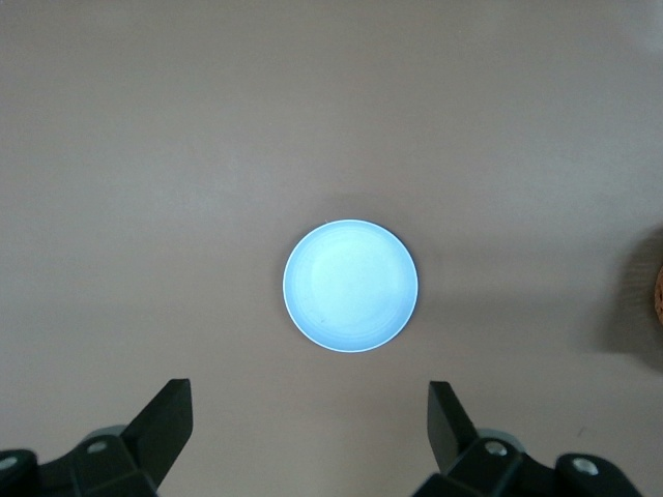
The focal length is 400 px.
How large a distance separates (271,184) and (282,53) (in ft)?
0.63

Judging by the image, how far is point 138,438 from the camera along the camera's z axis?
0.374ft

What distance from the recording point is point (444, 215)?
60.4 cm

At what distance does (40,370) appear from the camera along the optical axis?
65.1 centimetres

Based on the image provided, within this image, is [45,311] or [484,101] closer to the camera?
[484,101]

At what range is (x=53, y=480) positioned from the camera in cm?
9.9

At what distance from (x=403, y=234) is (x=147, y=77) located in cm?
45.2

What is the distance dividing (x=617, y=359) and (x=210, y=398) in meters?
0.64

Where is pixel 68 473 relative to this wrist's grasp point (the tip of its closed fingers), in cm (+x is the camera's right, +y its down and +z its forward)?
(-5.5, -0.8, -6.6)

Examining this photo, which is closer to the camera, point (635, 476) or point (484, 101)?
point (484, 101)

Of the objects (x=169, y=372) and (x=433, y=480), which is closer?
(x=433, y=480)

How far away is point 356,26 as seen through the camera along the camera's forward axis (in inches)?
22.91

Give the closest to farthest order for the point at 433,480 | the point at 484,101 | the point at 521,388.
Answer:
the point at 433,480, the point at 484,101, the point at 521,388

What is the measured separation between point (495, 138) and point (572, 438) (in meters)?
0.49

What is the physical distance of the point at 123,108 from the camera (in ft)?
1.98

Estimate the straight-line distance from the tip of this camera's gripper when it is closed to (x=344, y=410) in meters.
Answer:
0.51

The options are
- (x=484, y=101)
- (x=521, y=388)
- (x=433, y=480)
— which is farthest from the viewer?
(x=521, y=388)

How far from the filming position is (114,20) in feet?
1.94

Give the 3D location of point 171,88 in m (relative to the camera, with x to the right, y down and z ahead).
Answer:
(-0.245, -0.247, 0.599)

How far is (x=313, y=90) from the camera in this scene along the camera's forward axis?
0.59 meters

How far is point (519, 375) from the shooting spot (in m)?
0.62

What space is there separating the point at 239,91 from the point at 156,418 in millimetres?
564

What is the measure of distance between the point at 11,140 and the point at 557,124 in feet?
2.71

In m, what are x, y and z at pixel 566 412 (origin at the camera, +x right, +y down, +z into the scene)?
(0.365, 0.252, 0.628)

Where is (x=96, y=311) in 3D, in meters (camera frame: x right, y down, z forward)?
(-0.381, 0.093, 0.638)

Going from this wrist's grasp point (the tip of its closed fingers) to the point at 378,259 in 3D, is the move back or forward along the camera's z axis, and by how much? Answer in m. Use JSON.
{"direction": "forward", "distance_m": 0.440}

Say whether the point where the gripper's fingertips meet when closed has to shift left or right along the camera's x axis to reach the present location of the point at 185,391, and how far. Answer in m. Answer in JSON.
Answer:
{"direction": "left", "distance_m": 0.044}
